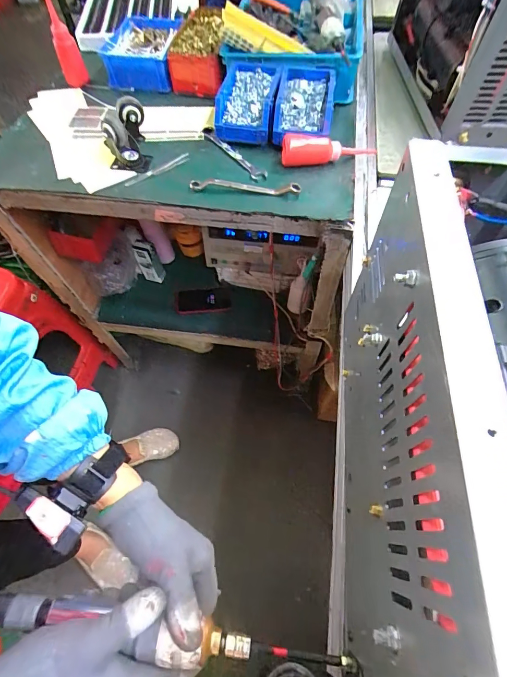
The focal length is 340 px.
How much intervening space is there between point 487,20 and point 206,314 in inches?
30.44

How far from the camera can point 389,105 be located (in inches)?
27.17

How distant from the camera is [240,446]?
115.2cm

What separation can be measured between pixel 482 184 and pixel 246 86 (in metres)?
0.523

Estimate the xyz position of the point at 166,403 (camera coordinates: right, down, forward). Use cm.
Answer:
(-30.7, 22.7, 121.2)

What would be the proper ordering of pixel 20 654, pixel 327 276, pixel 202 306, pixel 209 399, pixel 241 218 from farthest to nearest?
pixel 209 399, pixel 202 306, pixel 327 276, pixel 241 218, pixel 20 654

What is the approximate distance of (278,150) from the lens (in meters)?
0.627

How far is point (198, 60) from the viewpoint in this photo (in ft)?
2.232

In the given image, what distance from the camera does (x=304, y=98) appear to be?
628mm

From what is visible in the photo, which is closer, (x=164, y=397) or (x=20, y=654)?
(x=20, y=654)

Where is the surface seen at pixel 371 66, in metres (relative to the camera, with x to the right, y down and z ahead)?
(0.275, -0.636, 0.806)

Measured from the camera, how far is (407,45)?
0.753 m

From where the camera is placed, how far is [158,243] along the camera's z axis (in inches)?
38.56

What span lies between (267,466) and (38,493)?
2.849 ft

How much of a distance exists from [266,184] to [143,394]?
34.45 inches

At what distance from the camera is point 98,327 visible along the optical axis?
38.52 inches

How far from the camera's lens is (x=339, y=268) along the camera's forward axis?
23.96 inches

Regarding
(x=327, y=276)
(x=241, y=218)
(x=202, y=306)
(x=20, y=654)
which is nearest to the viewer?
(x=20, y=654)

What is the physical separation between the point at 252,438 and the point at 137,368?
479 millimetres

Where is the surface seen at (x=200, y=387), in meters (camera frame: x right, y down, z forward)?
(-0.188, 0.173, 1.226)

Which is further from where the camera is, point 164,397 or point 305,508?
point 164,397

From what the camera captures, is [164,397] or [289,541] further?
[164,397]

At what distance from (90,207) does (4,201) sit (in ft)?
0.534
